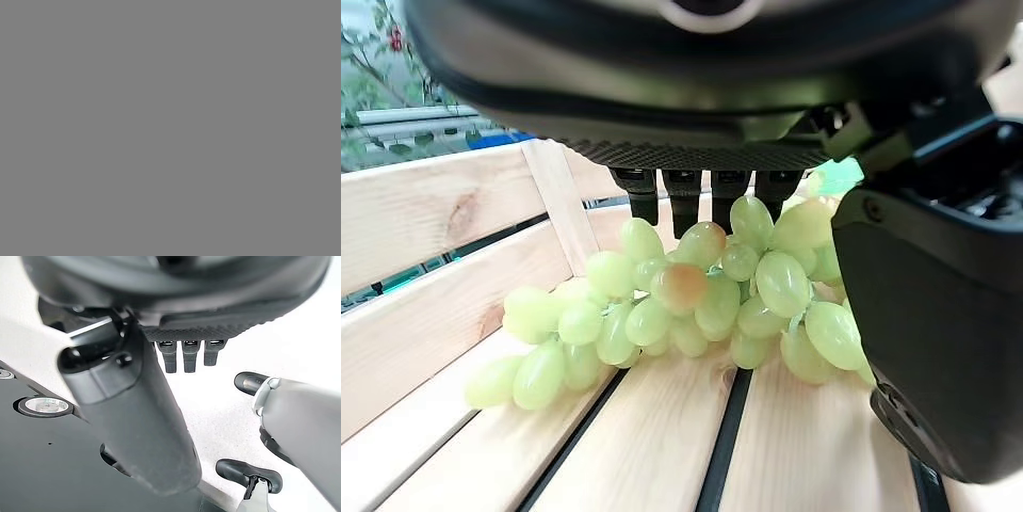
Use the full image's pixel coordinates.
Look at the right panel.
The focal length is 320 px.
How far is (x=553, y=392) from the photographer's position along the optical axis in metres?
0.137

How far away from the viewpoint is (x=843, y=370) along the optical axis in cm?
13.4

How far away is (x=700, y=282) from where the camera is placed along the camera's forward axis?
0.430 ft

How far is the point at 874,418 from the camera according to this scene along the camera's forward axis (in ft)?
0.392

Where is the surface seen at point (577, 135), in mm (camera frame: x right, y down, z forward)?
(-24, -26, 64)

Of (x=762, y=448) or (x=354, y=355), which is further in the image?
(x=354, y=355)

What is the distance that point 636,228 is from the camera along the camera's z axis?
0.154m

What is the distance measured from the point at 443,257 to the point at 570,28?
0.262 metres

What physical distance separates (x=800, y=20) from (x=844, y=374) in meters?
0.129

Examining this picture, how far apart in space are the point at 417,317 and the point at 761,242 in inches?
9.33

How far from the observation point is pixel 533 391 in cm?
13.1

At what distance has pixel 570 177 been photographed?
316 millimetres

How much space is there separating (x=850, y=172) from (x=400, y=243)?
27.8 cm

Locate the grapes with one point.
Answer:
(693, 310)

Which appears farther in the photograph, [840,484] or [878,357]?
[840,484]

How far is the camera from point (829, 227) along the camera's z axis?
0.131 meters

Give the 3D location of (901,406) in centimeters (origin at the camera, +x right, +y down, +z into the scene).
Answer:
(4.8, 3.3, 7.6)
